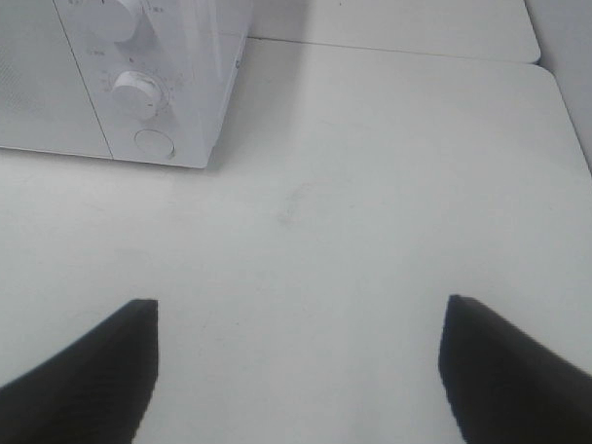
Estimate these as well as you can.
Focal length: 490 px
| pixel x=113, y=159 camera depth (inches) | 20 |
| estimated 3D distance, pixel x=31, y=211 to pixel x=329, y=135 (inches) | 12 |
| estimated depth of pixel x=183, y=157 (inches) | 18 |
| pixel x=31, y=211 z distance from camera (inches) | 18 |
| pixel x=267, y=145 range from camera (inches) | 20 |
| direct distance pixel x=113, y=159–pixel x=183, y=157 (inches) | 3 |
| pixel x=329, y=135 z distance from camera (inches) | 21 |
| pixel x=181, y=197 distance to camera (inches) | 19 |
